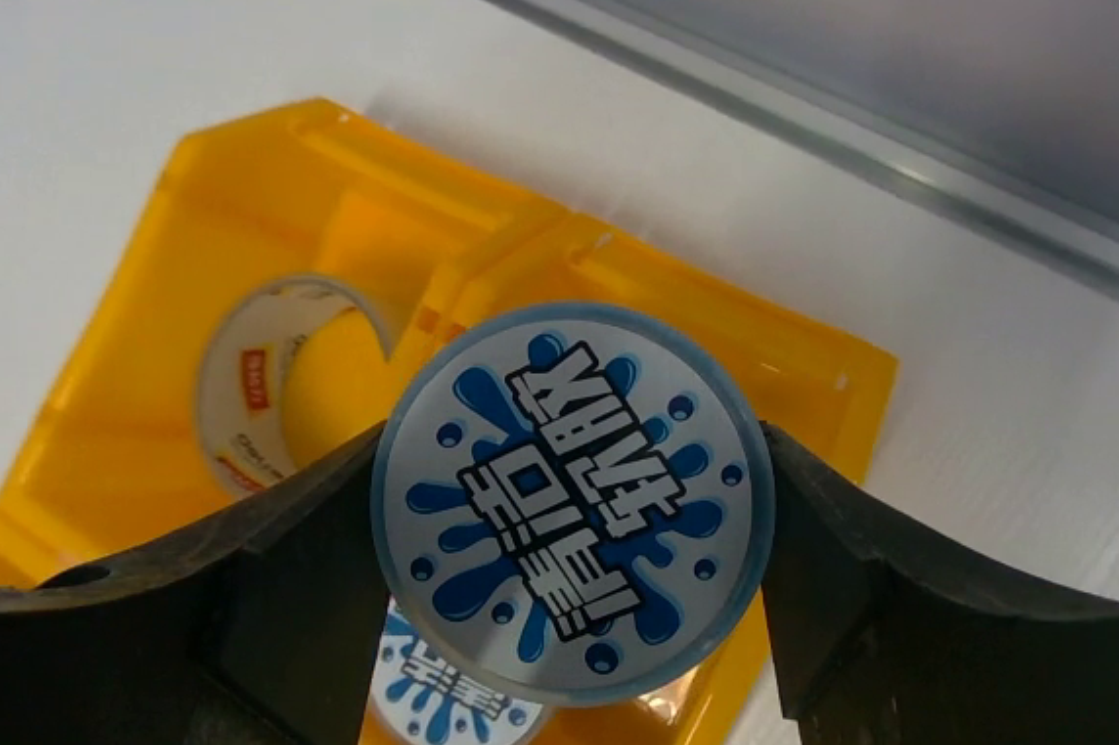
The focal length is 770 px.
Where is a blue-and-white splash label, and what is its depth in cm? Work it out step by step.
Location: (576, 482)
Endpoints: (374, 503), (771, 503)
Apparent span = 771 − 374 = 397 px
True span ≈ 6.0 cm
Distance from the camera = focal length × true span ÷ apparent span = 770 × 6.0 ÷ 397 = 11.6 cm
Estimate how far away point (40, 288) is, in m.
0.36
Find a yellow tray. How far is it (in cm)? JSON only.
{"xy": [302, 188], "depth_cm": 29.8}
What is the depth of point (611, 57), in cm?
30.7
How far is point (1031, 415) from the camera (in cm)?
25.3
